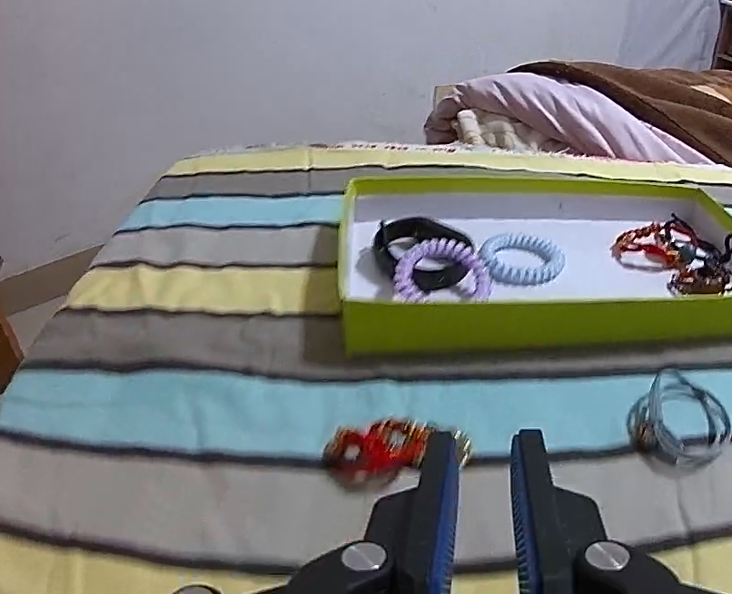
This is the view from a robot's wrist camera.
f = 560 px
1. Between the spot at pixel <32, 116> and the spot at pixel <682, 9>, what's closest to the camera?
the spot at pixel <32, 116>
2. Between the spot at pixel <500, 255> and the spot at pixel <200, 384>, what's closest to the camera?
the spot at pixel <200, 384>
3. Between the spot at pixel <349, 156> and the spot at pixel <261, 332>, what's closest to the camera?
the spot at pixel <261, 332>
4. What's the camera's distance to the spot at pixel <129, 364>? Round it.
~28 centimetres
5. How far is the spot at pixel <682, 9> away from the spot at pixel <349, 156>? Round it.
~205 centimetres
